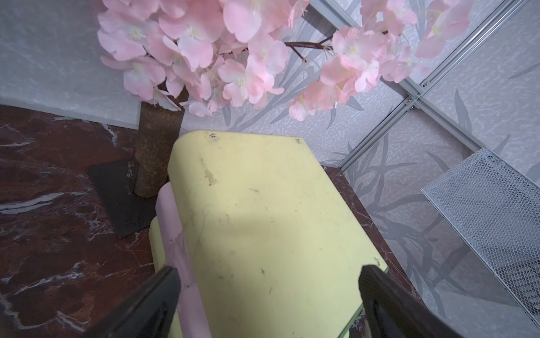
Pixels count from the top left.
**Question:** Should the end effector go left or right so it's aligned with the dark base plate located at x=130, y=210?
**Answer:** left

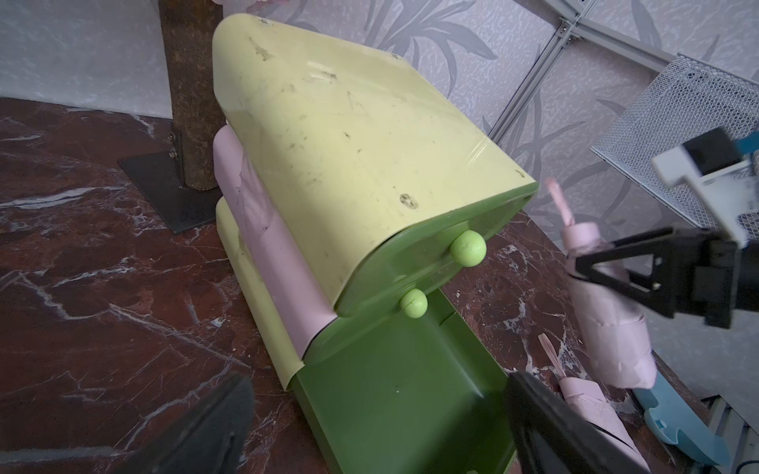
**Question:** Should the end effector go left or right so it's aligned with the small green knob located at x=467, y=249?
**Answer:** right

